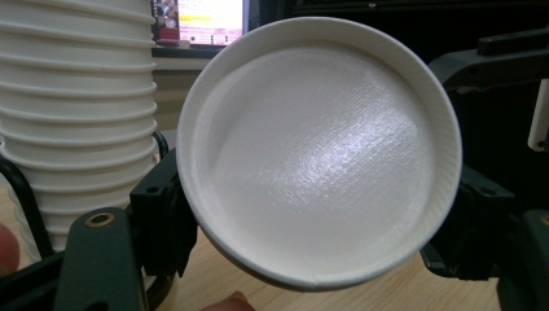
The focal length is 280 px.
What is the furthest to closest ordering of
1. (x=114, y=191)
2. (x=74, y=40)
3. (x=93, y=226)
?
(x=114, y=191) → (x=74, y=40) → (x=93, y=226)

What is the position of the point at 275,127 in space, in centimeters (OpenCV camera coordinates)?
(0.0, -0.9, 8.7)

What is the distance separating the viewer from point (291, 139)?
8.7cm

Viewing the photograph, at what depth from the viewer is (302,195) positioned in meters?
0.082

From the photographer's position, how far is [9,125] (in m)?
0.149

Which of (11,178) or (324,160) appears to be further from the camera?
(11,178)

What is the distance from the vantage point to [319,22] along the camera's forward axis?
0.086 meters

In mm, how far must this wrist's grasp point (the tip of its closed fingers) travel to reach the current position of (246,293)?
171

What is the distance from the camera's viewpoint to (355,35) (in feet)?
0.286

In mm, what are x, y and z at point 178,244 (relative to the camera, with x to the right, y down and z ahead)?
(-27, 24, 77)

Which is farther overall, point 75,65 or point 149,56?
point 149,56

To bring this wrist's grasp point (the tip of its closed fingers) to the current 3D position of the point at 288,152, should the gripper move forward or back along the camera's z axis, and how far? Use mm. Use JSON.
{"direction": "back", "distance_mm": 28}

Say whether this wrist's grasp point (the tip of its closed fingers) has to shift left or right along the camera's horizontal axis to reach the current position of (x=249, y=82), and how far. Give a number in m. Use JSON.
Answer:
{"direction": "left", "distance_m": 0.017}

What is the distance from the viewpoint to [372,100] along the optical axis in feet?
0.291

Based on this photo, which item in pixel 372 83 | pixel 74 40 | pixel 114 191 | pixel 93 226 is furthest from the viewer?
pixel 114 191

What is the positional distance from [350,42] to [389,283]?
0.248 meters

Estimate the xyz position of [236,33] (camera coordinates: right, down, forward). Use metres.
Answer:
(-0.278, -0.895, 2.048)

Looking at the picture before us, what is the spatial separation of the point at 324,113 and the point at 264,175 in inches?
1.07

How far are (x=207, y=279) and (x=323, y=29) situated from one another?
235 millimetres

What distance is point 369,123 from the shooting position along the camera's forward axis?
8.7 cm

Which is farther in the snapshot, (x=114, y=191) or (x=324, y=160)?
(x=114, y=191)

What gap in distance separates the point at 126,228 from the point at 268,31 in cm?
6.7

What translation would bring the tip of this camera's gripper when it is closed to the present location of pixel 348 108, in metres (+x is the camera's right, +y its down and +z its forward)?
(0.014, -0.022, -0.025)

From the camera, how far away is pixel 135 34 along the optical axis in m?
0.161

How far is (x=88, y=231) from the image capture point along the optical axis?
66 mm

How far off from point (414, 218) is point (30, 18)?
0.181 meters

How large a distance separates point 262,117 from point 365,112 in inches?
1.28
